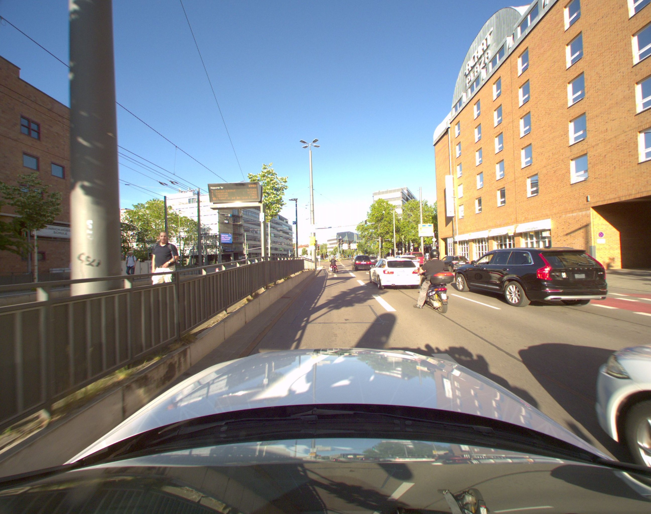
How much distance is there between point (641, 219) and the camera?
16.3m

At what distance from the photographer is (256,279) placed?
6436 millimetres

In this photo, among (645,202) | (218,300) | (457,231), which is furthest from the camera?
(457,231)

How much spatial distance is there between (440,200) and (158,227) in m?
74.9

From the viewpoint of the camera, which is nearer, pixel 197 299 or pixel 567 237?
pixel 197 299

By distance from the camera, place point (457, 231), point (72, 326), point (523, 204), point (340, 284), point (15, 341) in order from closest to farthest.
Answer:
point (15, 341) < point (72, 326) < point (340, 284) < point (523, 204) < point (457, 231)

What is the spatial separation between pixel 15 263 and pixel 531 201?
4812cm

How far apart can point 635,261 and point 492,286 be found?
1686 centimetres

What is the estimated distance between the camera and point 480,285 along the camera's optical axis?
29.8 feet

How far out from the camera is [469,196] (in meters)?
30.8

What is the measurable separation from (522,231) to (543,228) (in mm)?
2229

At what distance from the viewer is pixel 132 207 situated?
2795 inches

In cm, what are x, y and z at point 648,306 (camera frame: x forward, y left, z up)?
(707, -923, -144)

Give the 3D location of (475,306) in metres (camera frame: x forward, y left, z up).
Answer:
(7.28, -4.33, -1.49)

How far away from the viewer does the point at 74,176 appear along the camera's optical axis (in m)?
2.26

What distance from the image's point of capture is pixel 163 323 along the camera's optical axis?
289 centimetres

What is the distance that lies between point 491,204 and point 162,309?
31.3m

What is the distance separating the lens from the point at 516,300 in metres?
7.51

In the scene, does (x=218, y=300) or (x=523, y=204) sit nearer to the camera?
(x=218, y=300)

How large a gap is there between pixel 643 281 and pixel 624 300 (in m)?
6.27

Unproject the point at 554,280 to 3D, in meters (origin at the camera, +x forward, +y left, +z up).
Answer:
(6.24, -5.74, -0.63)

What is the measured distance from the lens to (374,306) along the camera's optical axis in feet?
24.3

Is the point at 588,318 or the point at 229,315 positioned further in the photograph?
the point at 588,318
